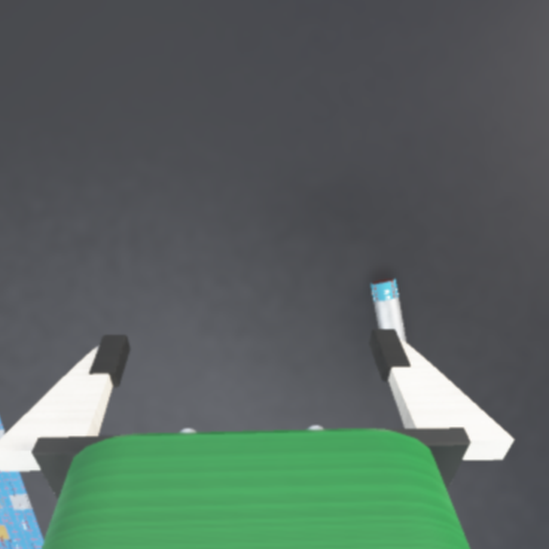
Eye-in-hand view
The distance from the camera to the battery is 10 inches.
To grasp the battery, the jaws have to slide right.
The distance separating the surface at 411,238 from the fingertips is 5 inches.
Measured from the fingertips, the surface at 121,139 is 7 inches away.
